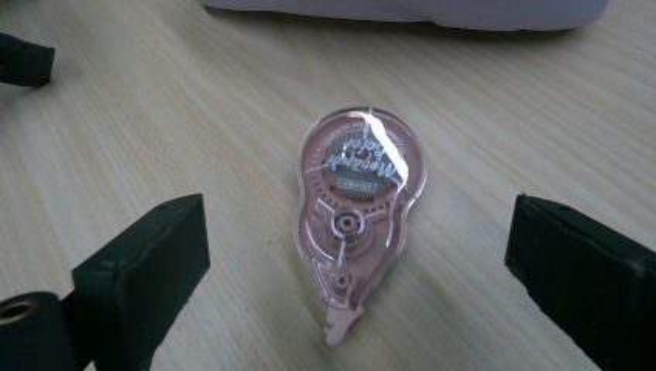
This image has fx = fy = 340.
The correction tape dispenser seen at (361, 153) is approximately 41 millimeters in width.
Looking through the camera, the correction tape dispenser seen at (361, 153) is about 134 millimeters away.
